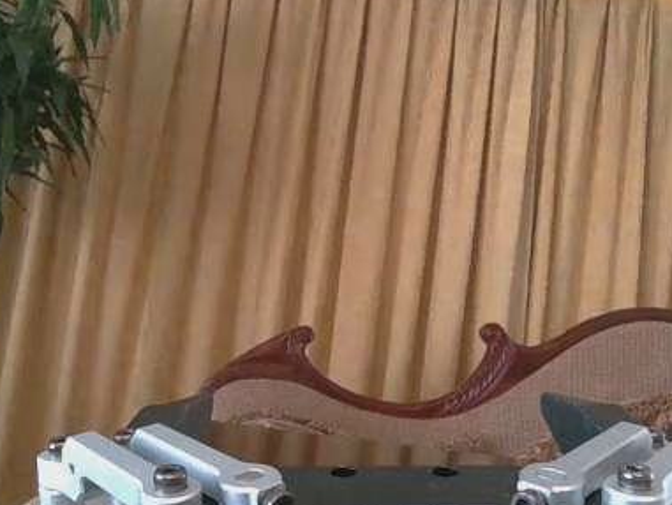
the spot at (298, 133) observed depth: 2.613 meters
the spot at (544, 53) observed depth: 2.664 meters
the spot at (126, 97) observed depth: 2.606 meters
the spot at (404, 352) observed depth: 2.562 meters
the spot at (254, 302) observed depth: 2.575 meters
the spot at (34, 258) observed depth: 2.540 meters
